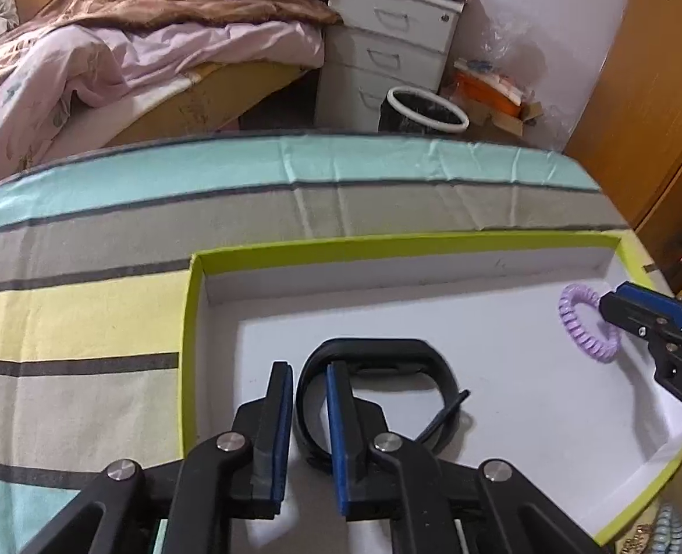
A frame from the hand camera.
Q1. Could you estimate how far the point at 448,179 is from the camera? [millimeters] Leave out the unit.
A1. 249

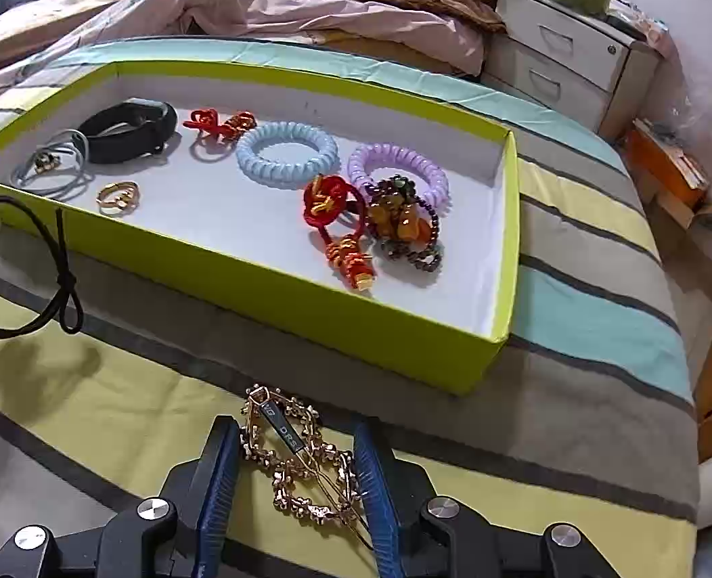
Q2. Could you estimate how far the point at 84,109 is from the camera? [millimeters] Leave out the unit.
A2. 231

